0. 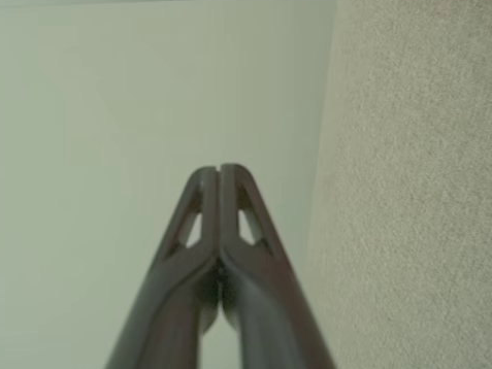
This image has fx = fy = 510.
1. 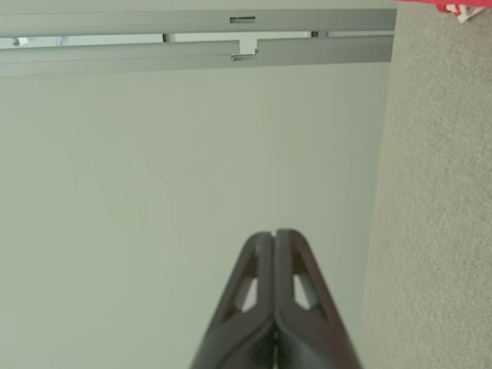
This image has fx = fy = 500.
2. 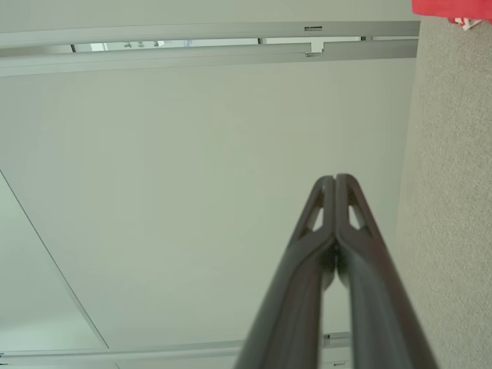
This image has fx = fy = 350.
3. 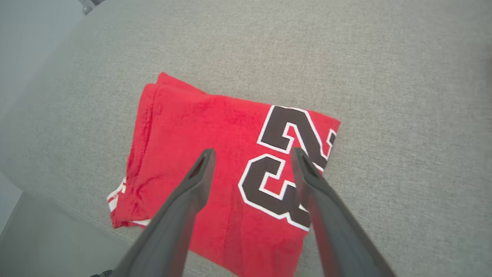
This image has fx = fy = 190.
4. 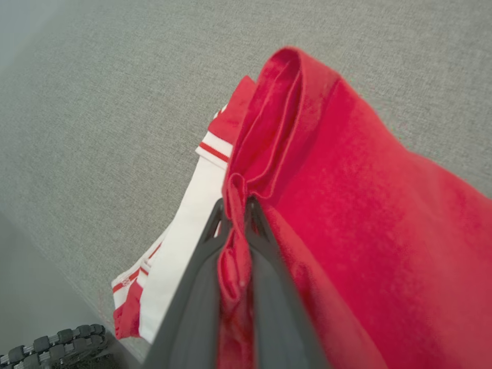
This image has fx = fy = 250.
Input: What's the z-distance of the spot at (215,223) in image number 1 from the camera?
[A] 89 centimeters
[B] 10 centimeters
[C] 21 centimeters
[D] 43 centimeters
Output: [A]
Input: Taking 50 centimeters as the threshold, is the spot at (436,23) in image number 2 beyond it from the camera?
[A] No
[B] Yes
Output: [A]
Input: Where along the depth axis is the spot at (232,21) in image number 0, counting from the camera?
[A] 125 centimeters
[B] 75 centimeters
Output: [B]
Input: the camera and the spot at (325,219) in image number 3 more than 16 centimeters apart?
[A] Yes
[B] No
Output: [B]
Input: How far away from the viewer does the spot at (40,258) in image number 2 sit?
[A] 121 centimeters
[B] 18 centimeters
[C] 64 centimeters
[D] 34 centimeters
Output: [A]
